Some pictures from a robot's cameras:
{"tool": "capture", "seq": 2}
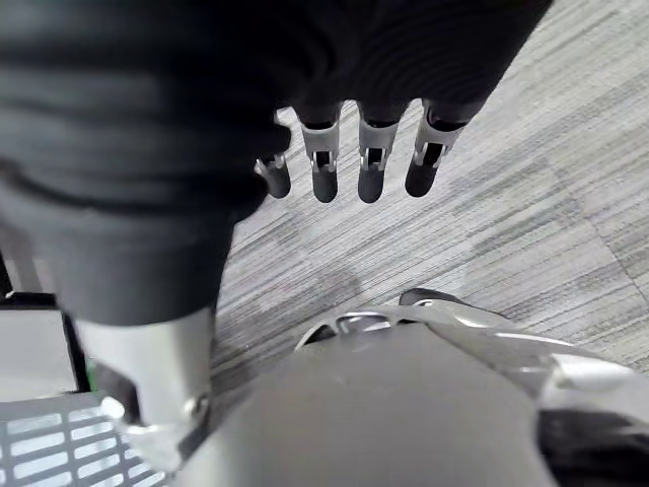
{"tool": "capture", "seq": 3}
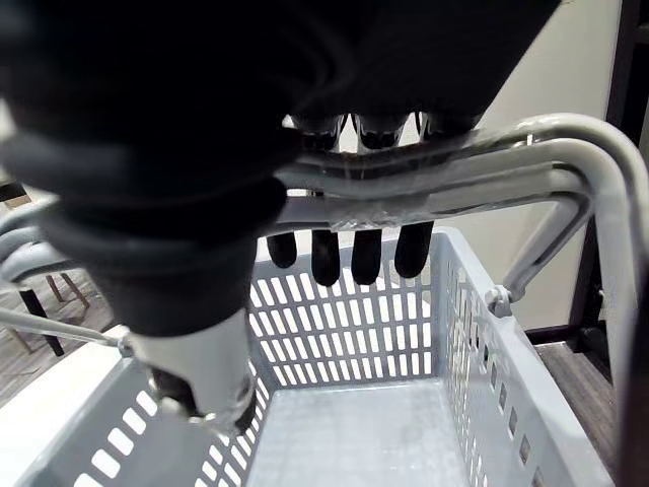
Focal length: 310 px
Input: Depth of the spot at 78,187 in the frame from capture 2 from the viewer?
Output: ~0.049 metres
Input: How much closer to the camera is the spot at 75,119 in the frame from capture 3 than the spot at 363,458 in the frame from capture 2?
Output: 0.032 metres
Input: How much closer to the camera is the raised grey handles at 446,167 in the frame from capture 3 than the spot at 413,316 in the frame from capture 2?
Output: 0.163 metres
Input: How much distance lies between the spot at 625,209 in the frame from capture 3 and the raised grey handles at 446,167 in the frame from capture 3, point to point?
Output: ~0.042 metres
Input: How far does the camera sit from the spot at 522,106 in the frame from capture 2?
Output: ~0.559 metres
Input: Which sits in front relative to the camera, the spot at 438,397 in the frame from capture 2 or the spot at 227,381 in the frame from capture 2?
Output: The spot at 438,397 in the frame from capture 2
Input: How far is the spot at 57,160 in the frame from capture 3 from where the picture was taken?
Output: ~0.047 metres
